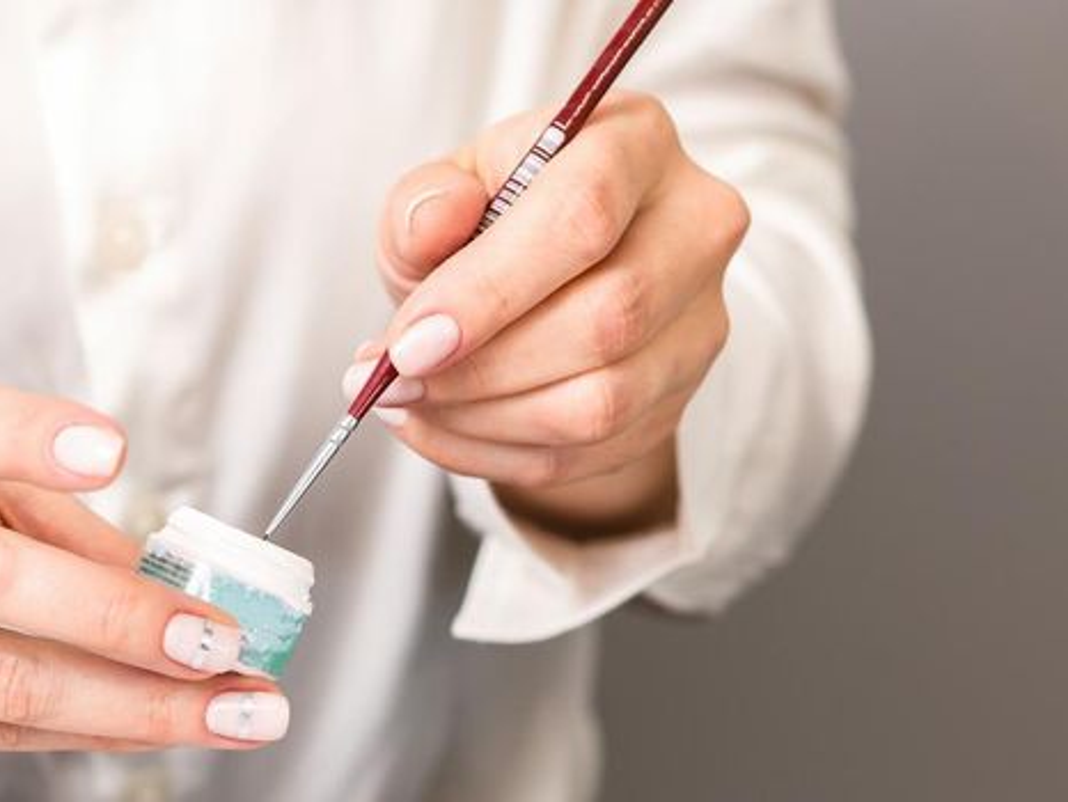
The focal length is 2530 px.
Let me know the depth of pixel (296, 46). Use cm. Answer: Approximately 71.3cm.
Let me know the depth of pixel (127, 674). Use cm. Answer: Approximately 56.9cm.
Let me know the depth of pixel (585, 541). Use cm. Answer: Approximately 72.9cm.
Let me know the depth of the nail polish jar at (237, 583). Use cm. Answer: Approximately 57.0cm.
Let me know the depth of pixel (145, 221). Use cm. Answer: Approximately 71.3cm.
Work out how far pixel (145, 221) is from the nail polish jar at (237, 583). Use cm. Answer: It comes to 17.1cm.
